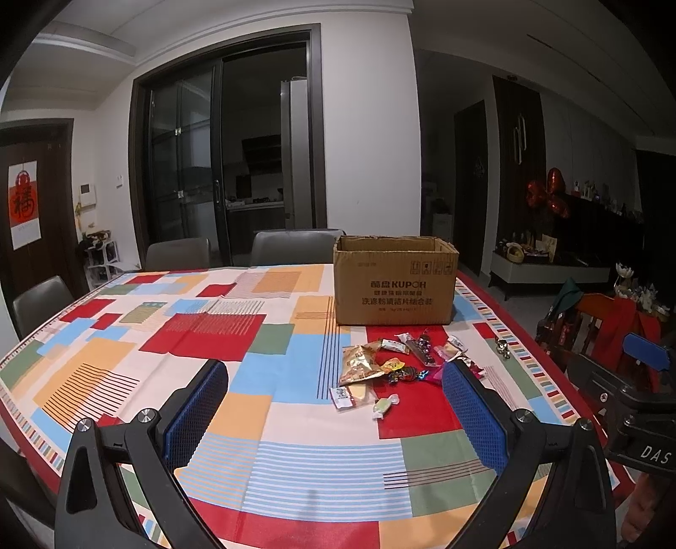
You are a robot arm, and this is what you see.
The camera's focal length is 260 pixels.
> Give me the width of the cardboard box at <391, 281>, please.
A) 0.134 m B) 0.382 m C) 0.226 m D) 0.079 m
C
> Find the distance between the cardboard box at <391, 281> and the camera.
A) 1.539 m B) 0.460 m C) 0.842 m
B
